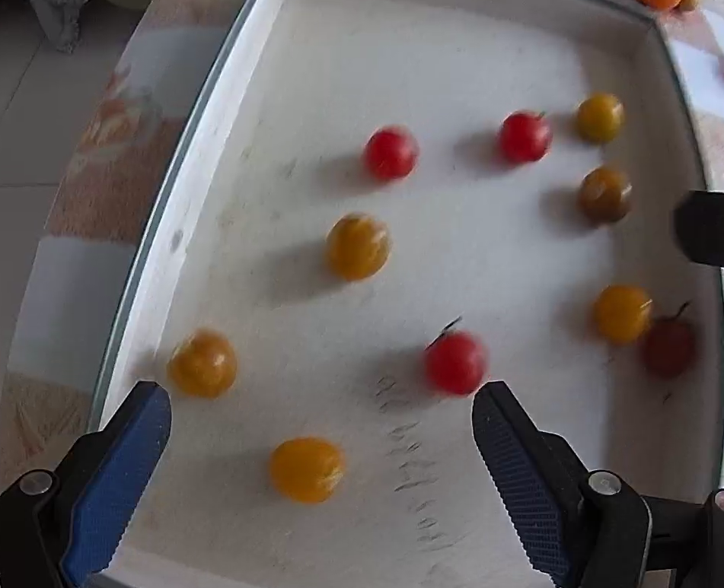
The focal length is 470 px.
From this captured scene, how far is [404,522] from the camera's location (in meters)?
0.143

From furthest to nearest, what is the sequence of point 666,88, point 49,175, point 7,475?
point 49,175, point 666,88, point 7,475

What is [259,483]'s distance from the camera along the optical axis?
0.473ft

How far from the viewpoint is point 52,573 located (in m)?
0.048

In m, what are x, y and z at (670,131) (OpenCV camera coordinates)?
(0.150, -0.074, 0.180)

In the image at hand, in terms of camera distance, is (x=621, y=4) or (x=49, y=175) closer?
(x=621, y=4)

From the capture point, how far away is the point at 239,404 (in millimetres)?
152

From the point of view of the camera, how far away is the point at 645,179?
189 mm

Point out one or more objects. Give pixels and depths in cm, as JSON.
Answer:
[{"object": "red tomato", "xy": [456, 362], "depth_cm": 14.3}, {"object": "yellow tomato", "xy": [307, 468], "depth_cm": 13.1}, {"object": "white tray", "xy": [393, 61], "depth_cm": 20.0}]

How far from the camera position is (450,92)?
0.644 feet

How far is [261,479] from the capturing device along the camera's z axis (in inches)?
5.70

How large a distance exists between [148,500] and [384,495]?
0.081 m

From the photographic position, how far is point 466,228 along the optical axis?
175 mm

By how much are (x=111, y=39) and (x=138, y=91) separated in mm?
1015

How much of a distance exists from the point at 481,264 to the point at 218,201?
10.3 centimetres

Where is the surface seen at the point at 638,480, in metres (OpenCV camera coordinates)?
(0.109, 0.074, 0.150)

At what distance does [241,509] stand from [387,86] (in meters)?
0.181

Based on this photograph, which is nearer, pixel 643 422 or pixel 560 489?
pixel 560 489
